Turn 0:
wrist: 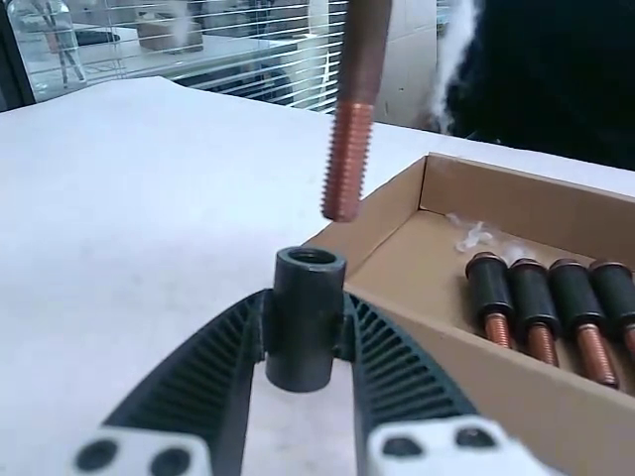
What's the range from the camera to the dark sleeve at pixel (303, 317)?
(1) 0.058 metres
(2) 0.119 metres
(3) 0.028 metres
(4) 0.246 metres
(2) 0.119 metres
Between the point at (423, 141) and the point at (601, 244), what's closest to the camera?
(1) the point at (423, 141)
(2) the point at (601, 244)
(2) the point at (601, 244)
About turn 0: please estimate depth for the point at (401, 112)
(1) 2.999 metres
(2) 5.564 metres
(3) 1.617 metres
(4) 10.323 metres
(3) 1.617 metres
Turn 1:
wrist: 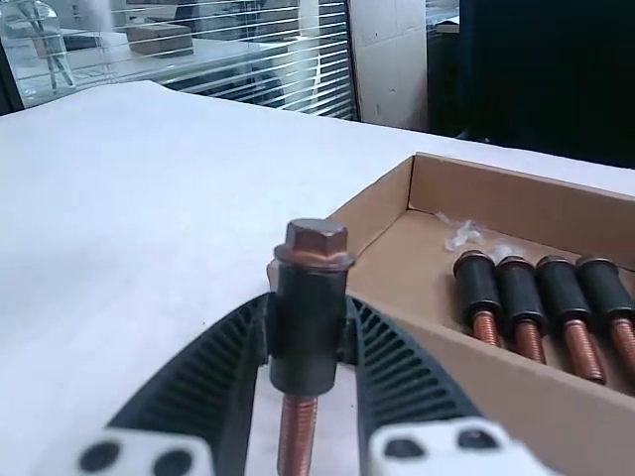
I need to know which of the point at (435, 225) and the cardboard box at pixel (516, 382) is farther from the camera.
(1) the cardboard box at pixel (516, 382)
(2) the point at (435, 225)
(2) the point at (435, 225)
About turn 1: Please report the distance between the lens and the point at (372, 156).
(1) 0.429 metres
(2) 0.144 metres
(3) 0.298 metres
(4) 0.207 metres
(1) 0.429 metres
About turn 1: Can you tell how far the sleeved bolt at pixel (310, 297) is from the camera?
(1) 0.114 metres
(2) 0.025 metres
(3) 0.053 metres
(1) 0.114 metres
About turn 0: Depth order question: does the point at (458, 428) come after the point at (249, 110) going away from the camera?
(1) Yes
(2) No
(2) No
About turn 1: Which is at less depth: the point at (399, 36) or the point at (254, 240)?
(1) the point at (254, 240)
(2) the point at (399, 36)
(1) the point at (254, 240)
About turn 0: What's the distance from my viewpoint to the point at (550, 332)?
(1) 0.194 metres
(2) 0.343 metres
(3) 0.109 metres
(1) 0.194 metres
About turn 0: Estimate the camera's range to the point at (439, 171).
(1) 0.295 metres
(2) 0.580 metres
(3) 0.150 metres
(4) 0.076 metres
(1) 0.295 metres
